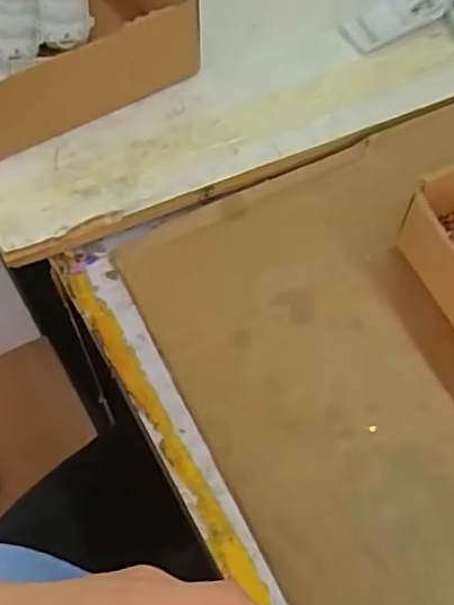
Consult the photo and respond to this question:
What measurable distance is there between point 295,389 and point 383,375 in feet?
0.211

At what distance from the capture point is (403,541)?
39.4cm

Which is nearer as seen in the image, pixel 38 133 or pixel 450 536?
pixel 450 536

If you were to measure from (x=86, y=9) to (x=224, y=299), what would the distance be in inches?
12.93

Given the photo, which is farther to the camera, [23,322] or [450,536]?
[23,322]

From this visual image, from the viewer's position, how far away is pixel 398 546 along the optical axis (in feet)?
1.286

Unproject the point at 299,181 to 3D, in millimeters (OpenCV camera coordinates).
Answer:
(60, -99, 550)

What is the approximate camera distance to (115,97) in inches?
21.91

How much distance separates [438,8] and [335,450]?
0.433m

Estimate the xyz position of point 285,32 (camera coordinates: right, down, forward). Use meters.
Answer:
(0.052, -0.245, 0.623)

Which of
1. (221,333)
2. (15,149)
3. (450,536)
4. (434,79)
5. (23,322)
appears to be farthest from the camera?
(23,322)

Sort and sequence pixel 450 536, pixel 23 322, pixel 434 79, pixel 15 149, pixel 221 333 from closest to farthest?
pixel 450 536 < pixel 221 333 < pixel 15 149 < pixel 434 79 < pixel 23 322

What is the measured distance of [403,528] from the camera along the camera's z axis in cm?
39.8

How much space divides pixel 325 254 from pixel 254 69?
195 millimetres

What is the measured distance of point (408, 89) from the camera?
23.08 inches

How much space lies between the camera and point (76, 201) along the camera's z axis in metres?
0.517

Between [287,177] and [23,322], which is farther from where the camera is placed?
[23,322]

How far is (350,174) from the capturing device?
1.808 feet

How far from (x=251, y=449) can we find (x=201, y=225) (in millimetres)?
196

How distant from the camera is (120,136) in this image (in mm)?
555

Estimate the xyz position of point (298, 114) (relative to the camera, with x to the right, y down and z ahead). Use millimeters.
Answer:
(60, -158, 570)

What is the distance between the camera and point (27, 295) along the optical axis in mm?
850

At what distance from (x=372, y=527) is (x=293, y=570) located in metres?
0.058
